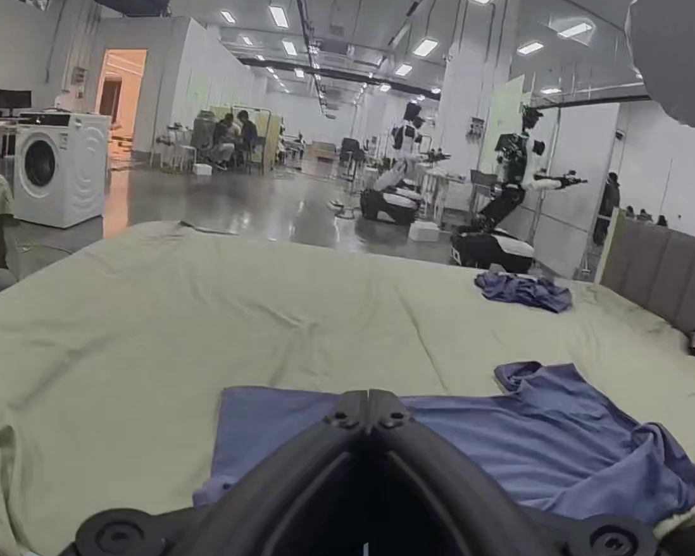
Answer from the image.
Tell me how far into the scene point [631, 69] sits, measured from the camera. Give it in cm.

585.1

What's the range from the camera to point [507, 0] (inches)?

195.9

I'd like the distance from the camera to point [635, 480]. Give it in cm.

32.0

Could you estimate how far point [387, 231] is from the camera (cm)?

403.0

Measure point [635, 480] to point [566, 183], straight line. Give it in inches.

114.1

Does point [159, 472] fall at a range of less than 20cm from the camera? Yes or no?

No.

